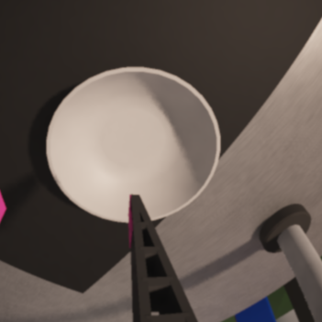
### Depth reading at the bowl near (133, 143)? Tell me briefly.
About 0.229 m from the camera.

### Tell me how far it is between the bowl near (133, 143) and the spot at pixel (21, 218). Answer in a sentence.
It comes to 0.183 m.

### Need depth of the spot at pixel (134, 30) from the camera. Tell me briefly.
Approximately 0.180 m.

